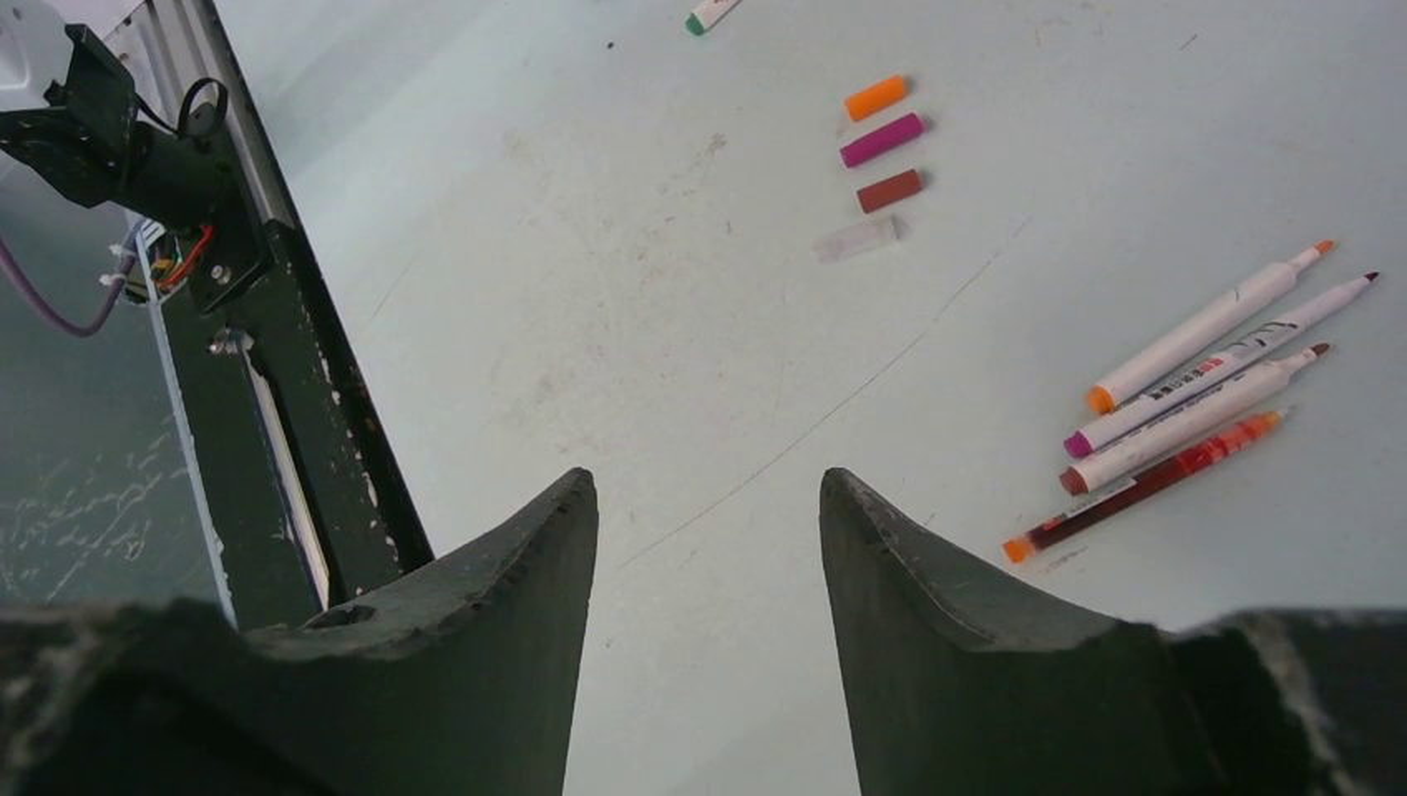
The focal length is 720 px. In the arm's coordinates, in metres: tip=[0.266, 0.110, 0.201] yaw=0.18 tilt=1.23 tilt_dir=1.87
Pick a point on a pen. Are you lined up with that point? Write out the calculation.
Pen: at (1253, 430)
Spot straight below the gripper: (856, 566)
Gap right in the picture ≈ 0.159 m
Gap up in the picture ≈ 0.043 m
Picture right, in the arm's axes = (cos(yaw), sin(yaw)) = (cos(0.18), sin(0.18)) = (0.984, 0.179)
Picture up, in the arm's axes = (-sin(yaw), cos(yaw)) = (-0.179, 0.984)
Move = gap right × picture right + gap up × picture up = 0.159 × (0.984, 0.179) + 0.043 × (-0.179, 0.984) = (0.149, 0.071) m
Target = tip + move = (0.266, 0.110) + (0.149, 0.071) = (0.415, 0.181) m
Length of the move = √(0.149² + 0.071²) = 0.165 m
Lined up (within 0.02 m)? 0.165 ≥ 0.02, so no
